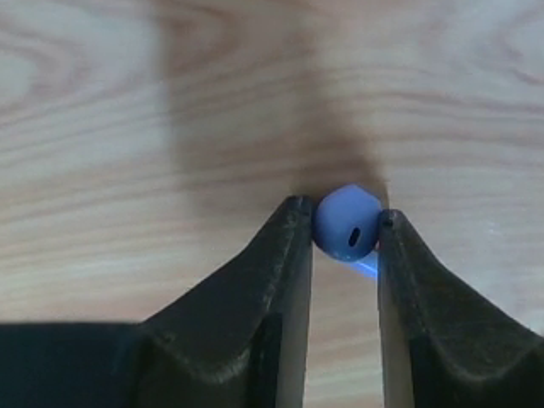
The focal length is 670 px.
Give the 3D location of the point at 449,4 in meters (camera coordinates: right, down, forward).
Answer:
(0.034, -0.038, 0.121)

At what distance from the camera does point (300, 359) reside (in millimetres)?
115

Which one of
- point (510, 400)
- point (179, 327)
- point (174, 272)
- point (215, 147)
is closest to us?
point (510, 400)

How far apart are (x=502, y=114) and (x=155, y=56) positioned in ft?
0.24

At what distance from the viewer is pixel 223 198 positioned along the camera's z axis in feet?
0.49

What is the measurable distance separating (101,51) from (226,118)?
0.03 m

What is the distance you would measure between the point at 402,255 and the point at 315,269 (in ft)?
0.19

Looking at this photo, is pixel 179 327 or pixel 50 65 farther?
pixel 50 65

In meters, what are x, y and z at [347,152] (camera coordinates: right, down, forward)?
(0.016, -0.011, 0.143)

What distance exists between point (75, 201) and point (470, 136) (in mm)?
87

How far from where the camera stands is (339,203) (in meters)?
0.14

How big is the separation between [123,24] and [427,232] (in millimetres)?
83

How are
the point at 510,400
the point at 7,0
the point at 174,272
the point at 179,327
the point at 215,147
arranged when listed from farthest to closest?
the point at 174,272, the point at 215,147, the point at 7,0, the point at 179,327, the point at 510,400

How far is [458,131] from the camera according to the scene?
14.0 cm

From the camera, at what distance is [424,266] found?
103 mm

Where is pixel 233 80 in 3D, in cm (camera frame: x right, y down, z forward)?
(-0.7, -2.4, 13.1)

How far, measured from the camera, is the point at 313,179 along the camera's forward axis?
5.78 inches

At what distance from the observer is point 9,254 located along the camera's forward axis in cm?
15.9

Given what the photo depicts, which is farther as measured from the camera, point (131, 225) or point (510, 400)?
point (131, 225)

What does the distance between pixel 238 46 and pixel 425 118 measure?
4.2 centimetres

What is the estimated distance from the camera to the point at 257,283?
0.320 ft

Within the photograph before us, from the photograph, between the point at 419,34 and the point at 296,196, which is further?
the point at 296,196

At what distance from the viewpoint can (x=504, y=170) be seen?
0.480 ft
